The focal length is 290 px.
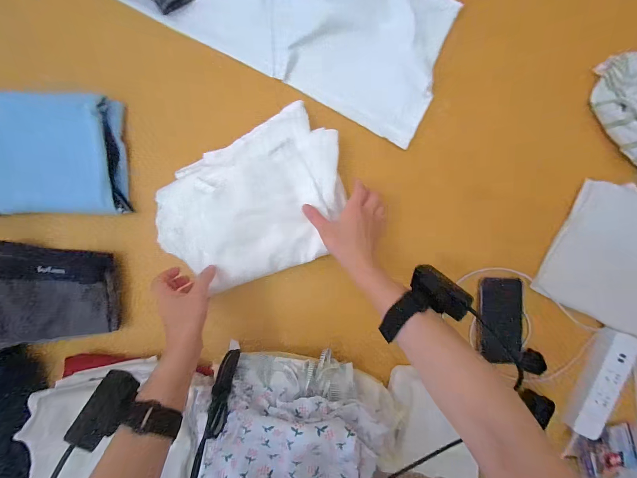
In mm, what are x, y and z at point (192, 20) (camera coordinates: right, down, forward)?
(-213, -369, 484)

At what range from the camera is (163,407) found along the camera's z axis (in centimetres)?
30.0

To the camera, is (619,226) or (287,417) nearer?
(287,417)

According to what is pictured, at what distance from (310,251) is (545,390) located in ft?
1.53

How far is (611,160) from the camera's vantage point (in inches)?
18.82

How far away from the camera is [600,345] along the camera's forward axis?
0.48m

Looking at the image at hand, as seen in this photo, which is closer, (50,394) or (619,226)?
(50,394)

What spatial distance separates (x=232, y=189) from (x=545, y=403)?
0.62 meters

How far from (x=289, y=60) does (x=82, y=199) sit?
1.885ft

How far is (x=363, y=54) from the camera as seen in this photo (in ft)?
1.55

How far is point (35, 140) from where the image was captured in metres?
0.55

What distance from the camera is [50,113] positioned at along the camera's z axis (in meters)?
0.58

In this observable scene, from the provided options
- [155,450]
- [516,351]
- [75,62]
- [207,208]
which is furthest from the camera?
[75,62]

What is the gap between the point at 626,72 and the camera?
44.9 cm

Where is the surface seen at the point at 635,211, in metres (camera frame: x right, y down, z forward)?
(0.534, -0.046, 0.483)

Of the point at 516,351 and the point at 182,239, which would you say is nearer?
the point at 182,239

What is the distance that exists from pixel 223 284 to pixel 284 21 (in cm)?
43.6

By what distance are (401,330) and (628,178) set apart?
49.9 cm

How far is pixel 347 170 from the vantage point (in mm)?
518

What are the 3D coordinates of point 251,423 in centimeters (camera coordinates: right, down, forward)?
(-9.2, 25.2, 39.0)

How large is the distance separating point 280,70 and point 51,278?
1.702 ft

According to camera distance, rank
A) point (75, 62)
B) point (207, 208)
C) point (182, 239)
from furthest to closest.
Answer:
point (75, 62) → point (182, 239) → point (207, 208)

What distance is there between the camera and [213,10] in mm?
479
